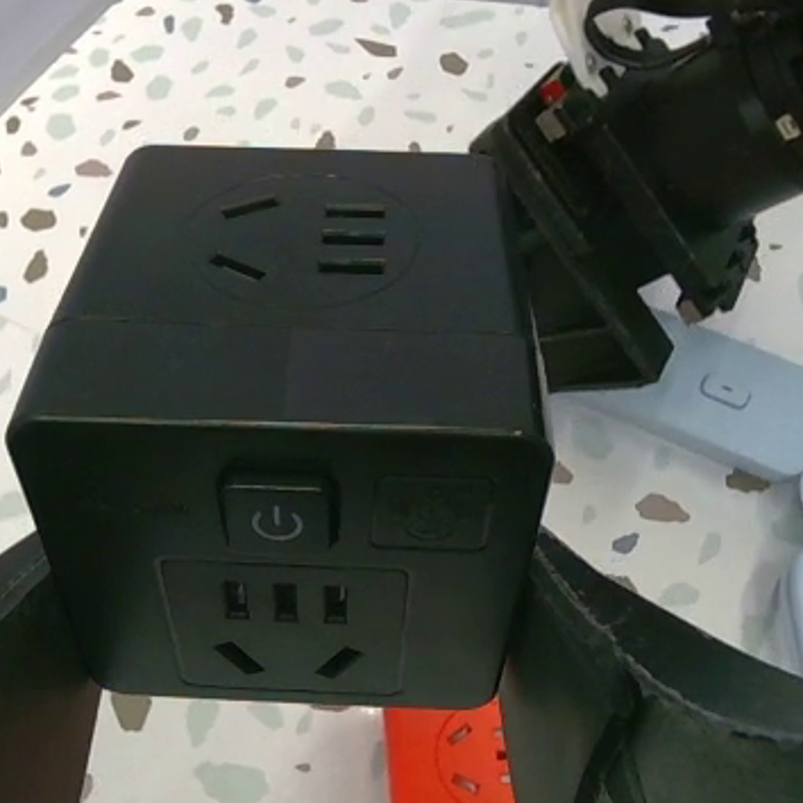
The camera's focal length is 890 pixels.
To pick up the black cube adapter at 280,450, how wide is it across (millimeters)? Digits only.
54

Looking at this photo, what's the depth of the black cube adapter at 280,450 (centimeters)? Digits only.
9.1

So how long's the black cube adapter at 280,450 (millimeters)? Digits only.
79

